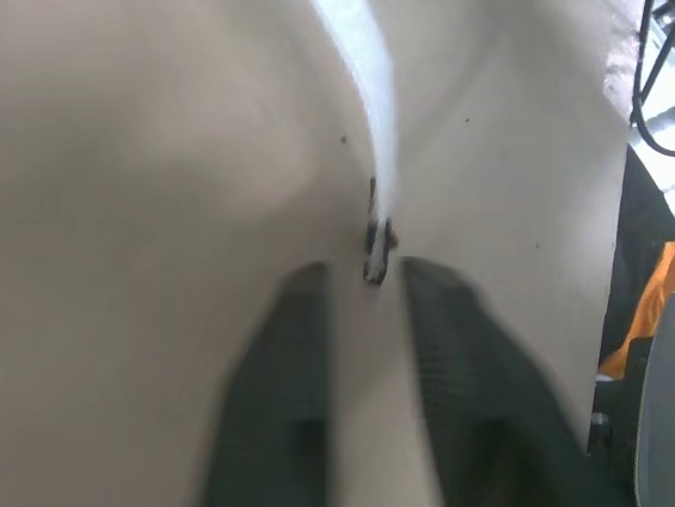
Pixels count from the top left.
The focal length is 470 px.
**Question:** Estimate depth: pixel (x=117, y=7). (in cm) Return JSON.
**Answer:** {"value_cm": 9.8}

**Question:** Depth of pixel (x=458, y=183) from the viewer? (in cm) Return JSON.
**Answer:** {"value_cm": 13.7}

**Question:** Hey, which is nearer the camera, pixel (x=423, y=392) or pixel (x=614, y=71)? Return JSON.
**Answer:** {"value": "pixel (x=423, y=392)"}

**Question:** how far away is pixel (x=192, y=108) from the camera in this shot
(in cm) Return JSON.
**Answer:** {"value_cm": 9.7}

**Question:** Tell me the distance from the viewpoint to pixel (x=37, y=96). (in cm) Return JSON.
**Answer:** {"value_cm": 8.2}

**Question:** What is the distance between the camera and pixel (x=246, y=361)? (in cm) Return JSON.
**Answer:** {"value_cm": 7.3}

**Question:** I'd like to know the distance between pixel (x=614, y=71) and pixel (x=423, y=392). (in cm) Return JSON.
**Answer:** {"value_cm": 24.5}

